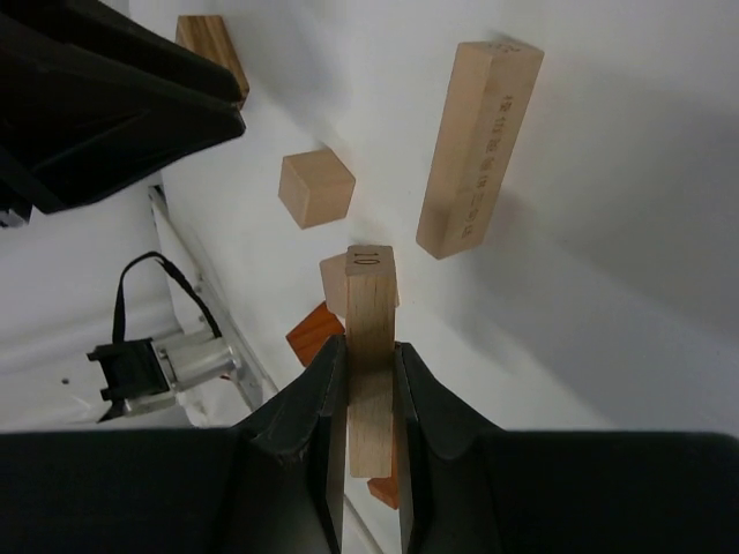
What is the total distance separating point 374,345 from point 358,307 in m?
0.013

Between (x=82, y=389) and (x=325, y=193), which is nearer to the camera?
(x=325, y=193)

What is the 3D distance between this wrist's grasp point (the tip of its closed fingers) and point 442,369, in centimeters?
10.0

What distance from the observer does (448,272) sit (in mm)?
210

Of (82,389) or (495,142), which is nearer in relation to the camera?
(495,142)

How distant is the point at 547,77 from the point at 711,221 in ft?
0.210

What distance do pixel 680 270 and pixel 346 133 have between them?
17.0cm

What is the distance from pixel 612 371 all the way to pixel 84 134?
0.211m

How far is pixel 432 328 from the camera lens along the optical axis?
0.234 metres

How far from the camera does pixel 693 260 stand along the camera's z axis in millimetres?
124

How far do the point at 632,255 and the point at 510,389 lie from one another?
0.086 m

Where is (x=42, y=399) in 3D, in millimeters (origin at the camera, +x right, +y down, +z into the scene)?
(-337, 118, 450)

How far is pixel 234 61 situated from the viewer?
1.050 feet

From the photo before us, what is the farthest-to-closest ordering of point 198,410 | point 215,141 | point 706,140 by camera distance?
point 198,410 > point 215,141 > point 706,140

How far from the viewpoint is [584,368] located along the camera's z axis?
0.542 ft

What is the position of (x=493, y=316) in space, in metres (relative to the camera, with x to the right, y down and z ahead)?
(0.050, 0.015, 0.196)

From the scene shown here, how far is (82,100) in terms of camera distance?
16.1 cm

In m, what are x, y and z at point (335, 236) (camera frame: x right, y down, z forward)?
(-0.027, -0.029, 0.288)

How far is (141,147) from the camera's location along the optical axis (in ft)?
0.604

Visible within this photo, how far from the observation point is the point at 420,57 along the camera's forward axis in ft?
0.597

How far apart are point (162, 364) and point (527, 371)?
0.471m

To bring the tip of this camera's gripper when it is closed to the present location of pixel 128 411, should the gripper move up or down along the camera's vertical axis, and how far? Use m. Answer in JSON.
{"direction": "down", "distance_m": 0.121}

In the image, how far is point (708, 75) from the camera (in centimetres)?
10.9

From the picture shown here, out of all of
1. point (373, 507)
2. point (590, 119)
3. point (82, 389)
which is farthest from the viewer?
point (82, 389)

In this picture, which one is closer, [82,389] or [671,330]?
[671,330]

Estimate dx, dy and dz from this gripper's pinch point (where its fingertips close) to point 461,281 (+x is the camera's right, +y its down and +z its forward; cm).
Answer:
(4.0, -2.2, 5.6)

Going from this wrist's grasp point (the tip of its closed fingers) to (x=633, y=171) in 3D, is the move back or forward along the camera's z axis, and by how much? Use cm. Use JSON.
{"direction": "back", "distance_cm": 1.9}
